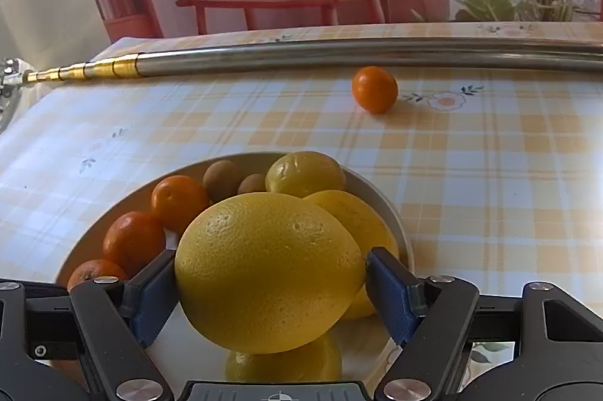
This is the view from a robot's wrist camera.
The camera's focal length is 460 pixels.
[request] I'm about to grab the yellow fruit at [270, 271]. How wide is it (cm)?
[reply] 5.1
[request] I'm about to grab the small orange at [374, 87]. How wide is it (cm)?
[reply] 3.9
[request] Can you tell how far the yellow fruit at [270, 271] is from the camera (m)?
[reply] 0.114
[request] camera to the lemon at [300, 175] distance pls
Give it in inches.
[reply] 9.5
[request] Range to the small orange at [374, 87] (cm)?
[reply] 34.7
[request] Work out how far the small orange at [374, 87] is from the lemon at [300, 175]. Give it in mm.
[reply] 139
